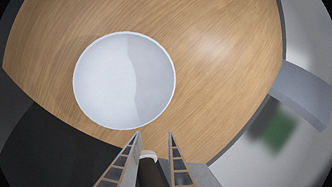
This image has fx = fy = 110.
Depth check: which is nearer the camera, the surface at (235, 133) or the bowl at (124, 81)? Tell me briefly.
The bowl at (124, 81), by the look of it.
I need to know if the surface at (125, 130) is closer than 0.56 m to the camera. (Y/N)
Y
As seen in the photo, which lies farther from the camera: the surface at (95, 7) or the surface at (251, 22)? Tell me briefly.
The surface at (251, 22) is further.
How far is the surface at (163, 63) from where the picture was taken? Tell me briefly.
Depth: 0.180 m.
